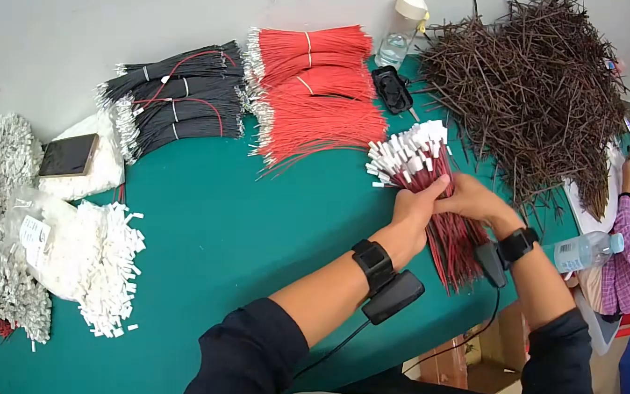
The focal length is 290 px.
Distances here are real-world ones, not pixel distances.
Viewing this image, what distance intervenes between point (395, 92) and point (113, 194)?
22.51 inches

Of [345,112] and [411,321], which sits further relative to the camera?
[345,112]

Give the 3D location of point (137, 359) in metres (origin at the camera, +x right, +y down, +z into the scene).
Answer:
(-0.287, 0.252, 0.339)

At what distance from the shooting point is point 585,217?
53.3 centimetres

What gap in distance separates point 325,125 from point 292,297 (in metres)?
0.297

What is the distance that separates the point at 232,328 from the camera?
0.857ft

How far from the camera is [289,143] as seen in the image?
18.74 inches

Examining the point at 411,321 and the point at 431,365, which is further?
the point at 431,365

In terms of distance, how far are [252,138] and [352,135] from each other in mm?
172

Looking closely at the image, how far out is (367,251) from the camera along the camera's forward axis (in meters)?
0.320

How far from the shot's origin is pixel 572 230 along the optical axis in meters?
0.505

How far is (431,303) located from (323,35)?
50.5 cm

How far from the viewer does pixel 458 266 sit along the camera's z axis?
416 mm

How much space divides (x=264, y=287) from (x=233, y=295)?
4.9 centimetres

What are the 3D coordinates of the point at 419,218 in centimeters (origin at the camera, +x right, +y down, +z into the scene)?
(13.2, 2.6, 34.7)

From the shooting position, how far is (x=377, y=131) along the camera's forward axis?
0.506 m

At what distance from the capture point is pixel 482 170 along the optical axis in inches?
20.46

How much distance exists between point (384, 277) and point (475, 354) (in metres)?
1.240

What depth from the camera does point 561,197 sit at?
53.0 centimetres

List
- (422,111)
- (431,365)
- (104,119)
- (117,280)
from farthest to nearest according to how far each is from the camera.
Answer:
(431,365) > (422,111) > (104,119) > (117,280)

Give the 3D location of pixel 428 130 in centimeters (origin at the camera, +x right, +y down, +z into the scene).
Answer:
(16.8, -10.1, 40.0)

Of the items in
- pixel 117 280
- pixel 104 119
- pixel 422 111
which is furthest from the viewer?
pixel 422 111

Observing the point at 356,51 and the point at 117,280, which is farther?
the point at 356,51
